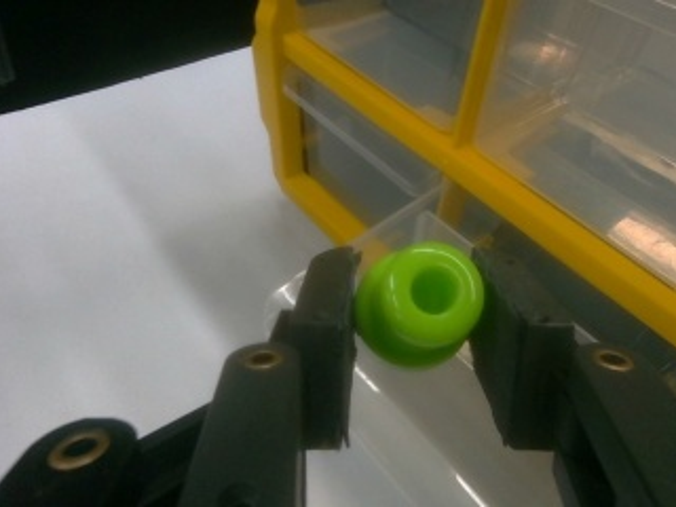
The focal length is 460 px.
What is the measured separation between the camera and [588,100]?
0.137 metres

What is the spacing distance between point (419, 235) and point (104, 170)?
26.7 centimetres

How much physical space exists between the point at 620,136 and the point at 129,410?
244 mm

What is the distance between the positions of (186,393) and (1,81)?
15.7 cm

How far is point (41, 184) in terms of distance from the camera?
1.113 ft

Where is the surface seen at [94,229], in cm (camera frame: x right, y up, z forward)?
(-16.0, 1.6, 31.4)

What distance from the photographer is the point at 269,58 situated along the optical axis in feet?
0.820

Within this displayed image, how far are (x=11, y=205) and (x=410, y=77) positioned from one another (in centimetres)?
28.8

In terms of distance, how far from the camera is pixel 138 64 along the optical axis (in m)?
0.438

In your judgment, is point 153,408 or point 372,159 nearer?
point 372,159

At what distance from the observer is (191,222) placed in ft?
1.042

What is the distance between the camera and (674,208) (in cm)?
12.9

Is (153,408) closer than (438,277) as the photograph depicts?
No

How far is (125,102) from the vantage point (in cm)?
40.4

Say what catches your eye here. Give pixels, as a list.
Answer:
- small green ring (421, 307)

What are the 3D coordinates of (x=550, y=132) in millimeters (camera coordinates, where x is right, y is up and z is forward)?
(73, 42, 152)

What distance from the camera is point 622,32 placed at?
12.1 centimetres
